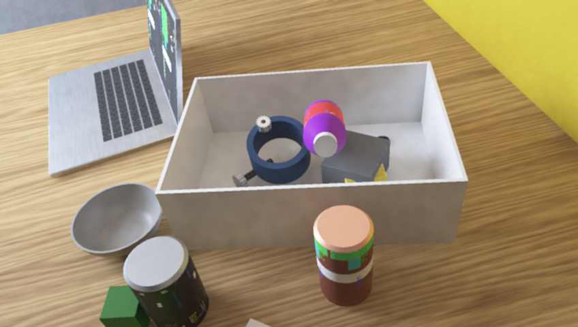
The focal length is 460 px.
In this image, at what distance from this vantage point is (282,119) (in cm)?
72.1

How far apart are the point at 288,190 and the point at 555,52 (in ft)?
1.633

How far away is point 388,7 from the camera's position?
1127mm

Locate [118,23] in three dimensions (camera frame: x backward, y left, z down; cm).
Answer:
(-123.4, 45.4, -37.2)

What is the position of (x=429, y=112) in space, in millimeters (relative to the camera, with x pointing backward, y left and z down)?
(-731, -221, -80)

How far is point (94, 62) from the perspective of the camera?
1.095 meters

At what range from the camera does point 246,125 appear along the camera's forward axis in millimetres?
829

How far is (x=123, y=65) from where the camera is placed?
41.09 inches

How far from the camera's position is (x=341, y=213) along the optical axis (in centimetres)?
52.3

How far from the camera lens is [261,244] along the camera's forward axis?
2.122 feet

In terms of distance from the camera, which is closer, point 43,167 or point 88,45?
point 43,167

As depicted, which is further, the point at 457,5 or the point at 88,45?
the point at 88,45

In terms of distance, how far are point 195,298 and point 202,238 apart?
0.366 ft

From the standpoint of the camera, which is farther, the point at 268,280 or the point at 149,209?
the point at 149,209

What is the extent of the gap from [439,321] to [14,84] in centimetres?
102.2

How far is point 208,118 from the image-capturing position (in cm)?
82.2

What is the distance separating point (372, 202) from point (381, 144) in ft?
0.469
